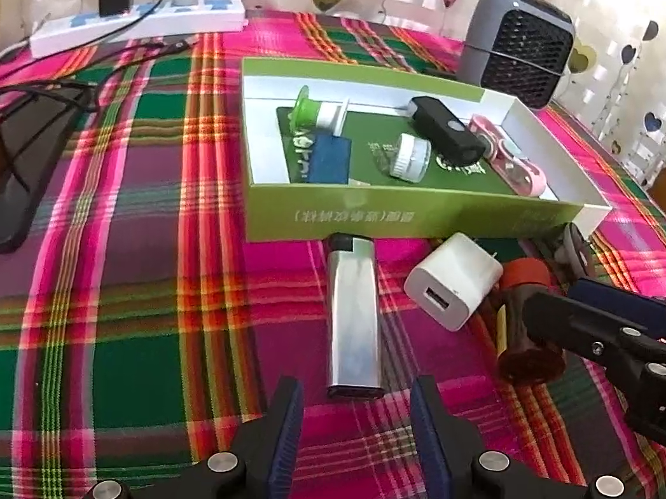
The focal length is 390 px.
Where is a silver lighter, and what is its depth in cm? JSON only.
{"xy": [350, 317], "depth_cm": 15.8}
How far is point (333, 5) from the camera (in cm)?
45.1
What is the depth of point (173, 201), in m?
0.18
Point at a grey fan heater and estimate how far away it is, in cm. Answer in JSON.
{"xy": [522, 44], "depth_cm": 29.9}
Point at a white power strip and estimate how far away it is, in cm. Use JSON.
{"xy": [194, 19], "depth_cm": 32.6}
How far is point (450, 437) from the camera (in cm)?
8.7
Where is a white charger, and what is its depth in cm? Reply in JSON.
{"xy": [451, 280], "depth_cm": 16.8}
